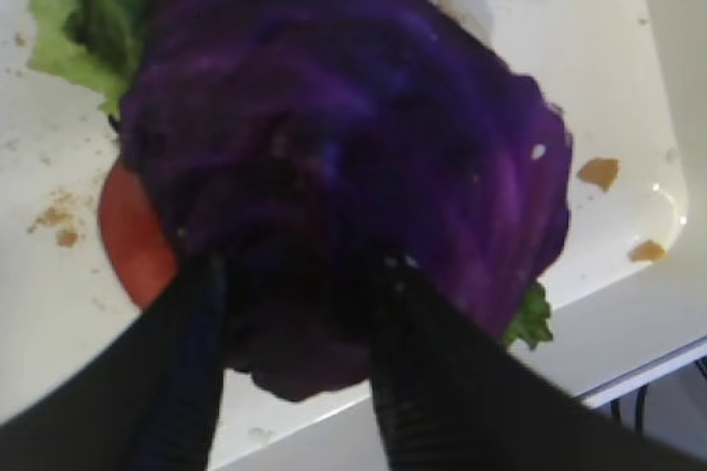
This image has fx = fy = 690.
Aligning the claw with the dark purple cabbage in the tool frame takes 0.002 m right and 0.034 m up.
